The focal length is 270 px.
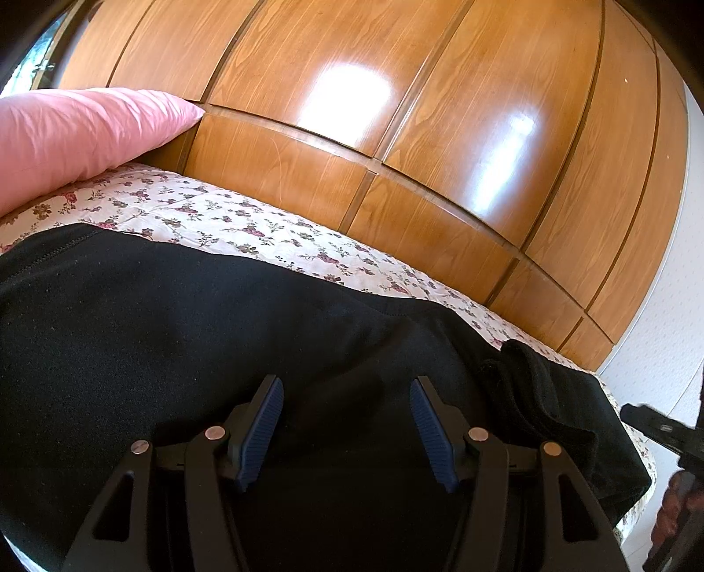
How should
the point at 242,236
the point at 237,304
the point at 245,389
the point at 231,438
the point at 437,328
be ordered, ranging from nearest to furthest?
the point at 231,438
the point at 245,389
the point at 237,304
the point at 437,328
the point at 242,236

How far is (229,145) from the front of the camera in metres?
0.43

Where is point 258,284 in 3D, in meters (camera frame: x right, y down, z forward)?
(-0.058, -0.013, 0.168)

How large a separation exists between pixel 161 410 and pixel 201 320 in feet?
0.18

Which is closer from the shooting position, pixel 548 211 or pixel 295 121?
pixel 295 121

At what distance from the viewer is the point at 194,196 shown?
33.9cm

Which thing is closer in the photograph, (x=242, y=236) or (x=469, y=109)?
(x=242, y=236)

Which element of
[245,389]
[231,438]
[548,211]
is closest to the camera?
[231,438]

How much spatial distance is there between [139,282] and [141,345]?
47 millimetres

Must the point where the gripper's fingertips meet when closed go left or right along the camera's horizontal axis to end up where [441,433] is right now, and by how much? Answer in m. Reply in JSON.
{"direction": "right", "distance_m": 0.030}

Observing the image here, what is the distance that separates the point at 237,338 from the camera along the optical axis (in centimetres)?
12.9

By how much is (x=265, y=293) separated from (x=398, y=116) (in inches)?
17.55

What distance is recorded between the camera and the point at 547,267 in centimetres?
53.9

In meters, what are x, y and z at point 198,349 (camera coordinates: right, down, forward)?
(-0.070, 0.021, 0.112)

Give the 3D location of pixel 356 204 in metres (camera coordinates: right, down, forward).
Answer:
(0.017, -0.191, 0.491)

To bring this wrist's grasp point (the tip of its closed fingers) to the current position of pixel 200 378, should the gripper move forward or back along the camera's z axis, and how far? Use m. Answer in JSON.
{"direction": "back", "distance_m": 0.029}

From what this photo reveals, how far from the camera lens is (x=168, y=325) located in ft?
0.36

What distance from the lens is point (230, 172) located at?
0.46m

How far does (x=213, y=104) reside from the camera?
0.38 metres

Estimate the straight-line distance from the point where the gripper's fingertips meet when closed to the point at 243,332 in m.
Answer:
0.06

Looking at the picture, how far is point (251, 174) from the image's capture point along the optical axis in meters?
0.46

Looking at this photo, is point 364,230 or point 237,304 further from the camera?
point 364,230

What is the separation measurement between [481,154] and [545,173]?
0.18 meters

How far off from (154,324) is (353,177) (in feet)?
1.48

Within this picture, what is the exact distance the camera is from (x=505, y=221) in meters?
0.49

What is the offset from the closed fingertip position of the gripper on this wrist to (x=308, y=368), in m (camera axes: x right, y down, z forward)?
(-0.020, -0.001, 0.006)

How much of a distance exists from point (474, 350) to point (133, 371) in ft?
0.78
